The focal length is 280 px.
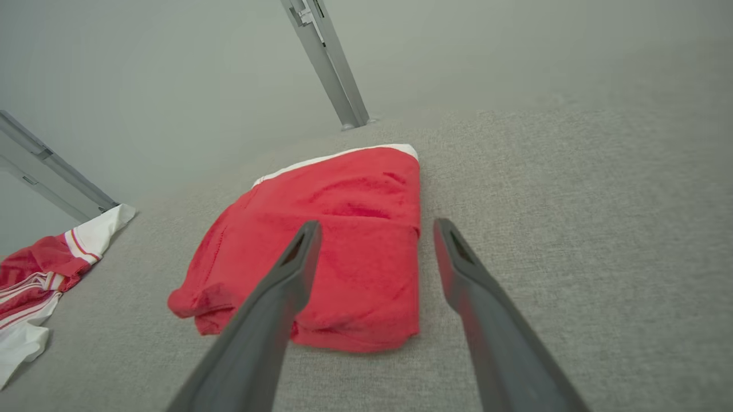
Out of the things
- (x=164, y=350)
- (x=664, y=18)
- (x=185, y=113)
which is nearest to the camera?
(x=164, y=350)

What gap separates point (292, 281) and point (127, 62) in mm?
896

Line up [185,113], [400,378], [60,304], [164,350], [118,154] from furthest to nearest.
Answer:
[118,154], [185,113], [60,304], [164,350], [400,378]

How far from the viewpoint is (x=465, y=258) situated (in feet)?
0.300

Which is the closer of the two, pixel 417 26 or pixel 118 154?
pixel 417 26

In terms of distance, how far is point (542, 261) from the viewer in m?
0.168

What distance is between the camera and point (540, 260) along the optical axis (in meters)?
0.169

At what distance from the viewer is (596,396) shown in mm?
121

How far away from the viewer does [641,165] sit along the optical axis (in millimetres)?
188

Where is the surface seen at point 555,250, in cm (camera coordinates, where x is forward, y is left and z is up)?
(17.0, -11.4, -2.7)

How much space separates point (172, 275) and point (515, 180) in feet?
1.106

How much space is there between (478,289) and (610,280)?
0.122 metres

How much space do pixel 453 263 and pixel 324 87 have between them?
0.656 meters

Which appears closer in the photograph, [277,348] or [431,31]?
[277,348]

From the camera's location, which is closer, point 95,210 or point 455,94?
point 455,94

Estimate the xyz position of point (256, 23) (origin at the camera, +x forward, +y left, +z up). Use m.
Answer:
(0.578, 0.228, 0.380)

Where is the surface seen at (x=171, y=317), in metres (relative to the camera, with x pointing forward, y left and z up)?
(0.249, 0.174, -0.099)

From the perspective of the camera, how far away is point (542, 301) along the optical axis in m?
0.154

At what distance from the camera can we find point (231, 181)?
1.331ft

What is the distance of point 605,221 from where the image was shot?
0.561 ft

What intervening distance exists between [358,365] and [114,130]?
1.048 m

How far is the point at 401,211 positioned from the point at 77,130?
115.4 centimetres

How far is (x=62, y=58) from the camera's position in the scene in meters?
0.674
